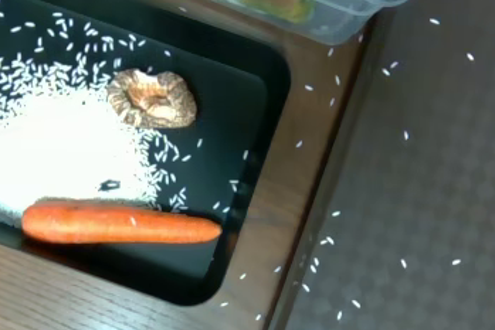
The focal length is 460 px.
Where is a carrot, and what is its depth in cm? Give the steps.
Position in the image: (68, 224)
Opposite edges: (21, 223), (214, 223)
Size in pixels = 214 − 21 = 193 px
True size ≈ 13.5 cm
Depth = focal length × true size ÷ size in pixels = 460 × 13.5 ÷ 193 = 32.2 cm
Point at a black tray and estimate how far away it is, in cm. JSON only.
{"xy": [233, 68], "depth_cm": 34.8}
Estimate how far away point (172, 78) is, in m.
0.34
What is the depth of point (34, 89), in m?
0.35
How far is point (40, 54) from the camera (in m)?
0.35
